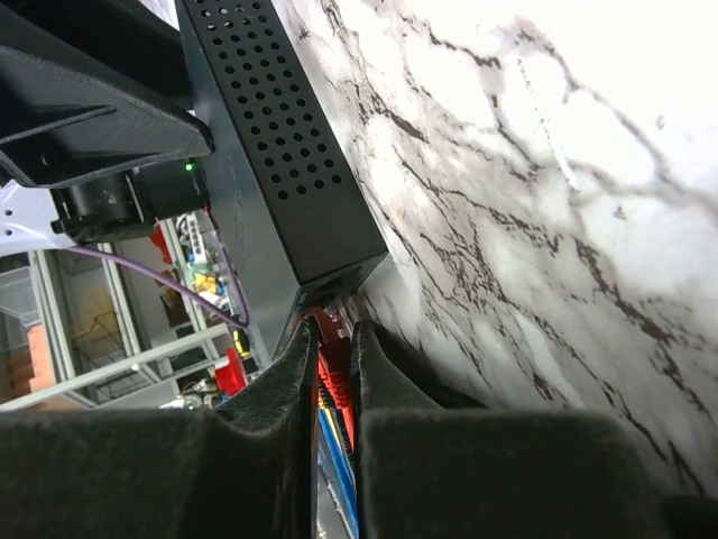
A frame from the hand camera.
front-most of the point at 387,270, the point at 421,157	the point at 421,157
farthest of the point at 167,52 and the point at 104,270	the point at 104,270
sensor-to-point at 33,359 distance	199.1 centimeters
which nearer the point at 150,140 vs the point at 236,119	the point at 236,119
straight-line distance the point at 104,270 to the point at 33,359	50.5 centimeters
